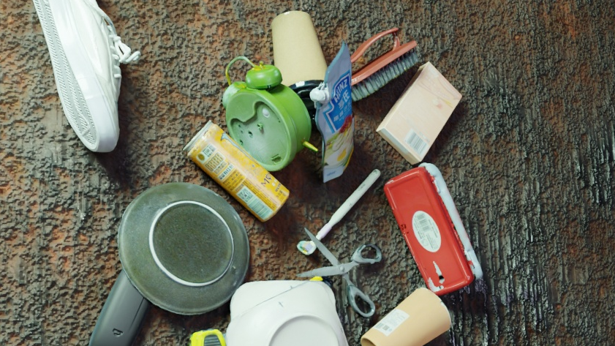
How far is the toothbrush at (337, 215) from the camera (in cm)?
100.4
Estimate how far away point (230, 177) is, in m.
0.88
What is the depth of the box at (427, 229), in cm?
106.4
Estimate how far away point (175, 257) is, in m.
0.86
